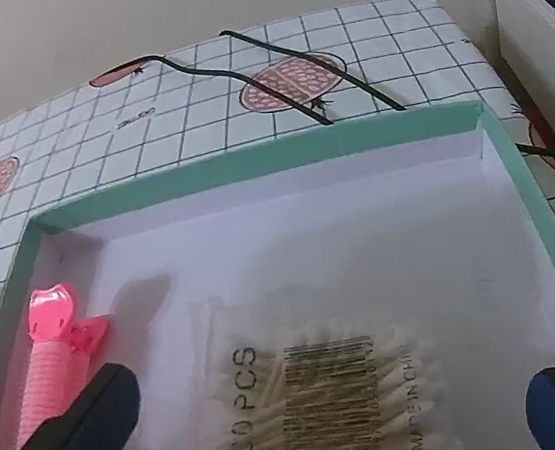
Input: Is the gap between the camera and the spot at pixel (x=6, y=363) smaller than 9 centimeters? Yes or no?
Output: no
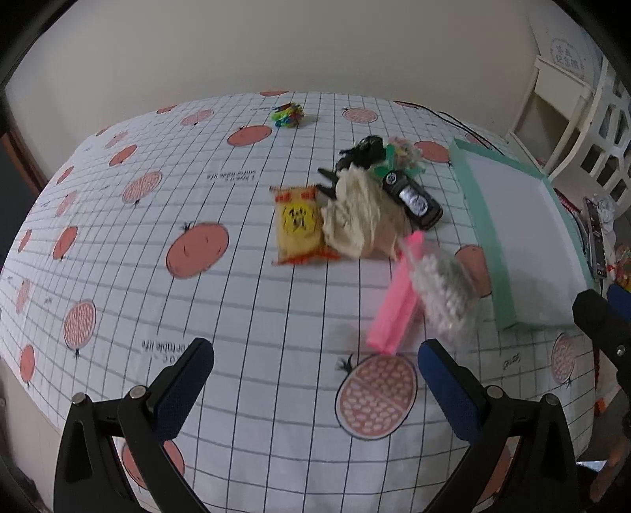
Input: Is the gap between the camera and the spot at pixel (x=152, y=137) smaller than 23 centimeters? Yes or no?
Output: no
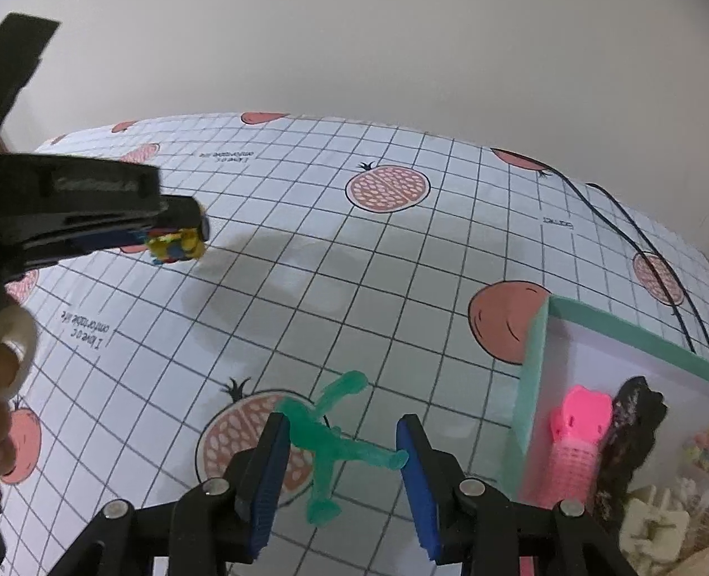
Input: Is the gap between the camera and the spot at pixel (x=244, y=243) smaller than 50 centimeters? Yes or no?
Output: yes
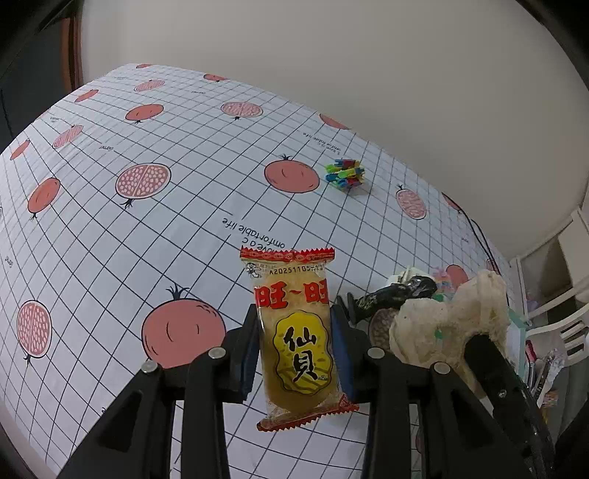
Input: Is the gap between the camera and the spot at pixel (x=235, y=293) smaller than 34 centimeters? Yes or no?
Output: yes
